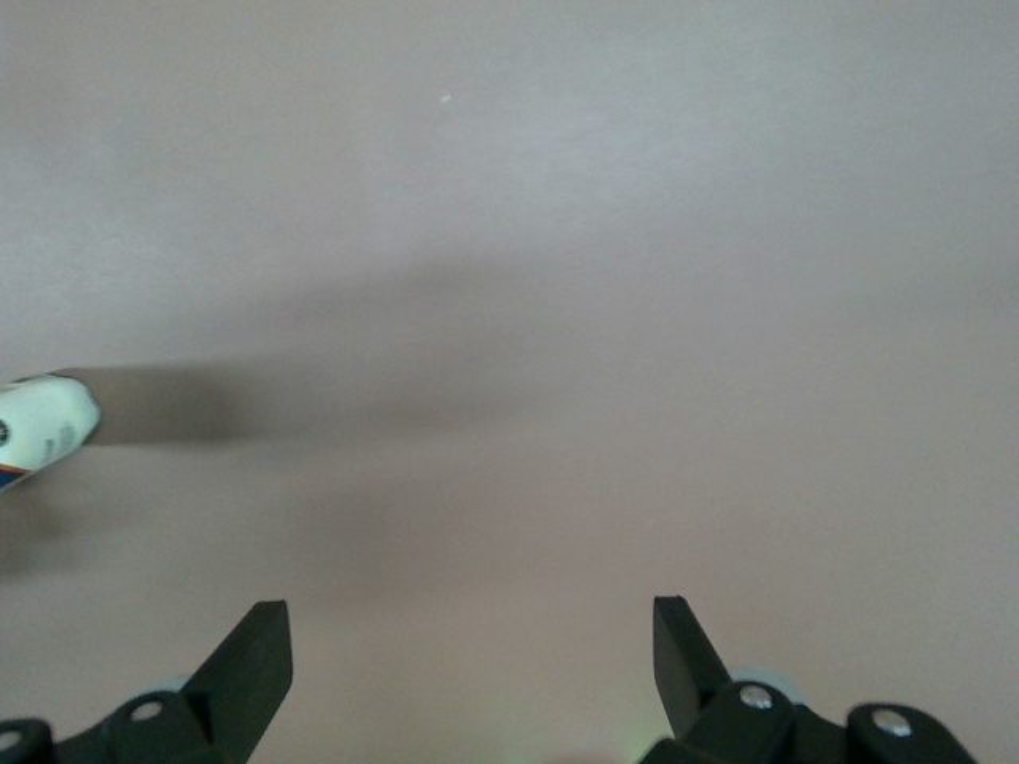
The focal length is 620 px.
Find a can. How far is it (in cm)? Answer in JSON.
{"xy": [40, 427], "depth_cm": 47.5}
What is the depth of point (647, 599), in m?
0.620
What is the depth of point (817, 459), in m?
0.580
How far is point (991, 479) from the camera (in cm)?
58.9
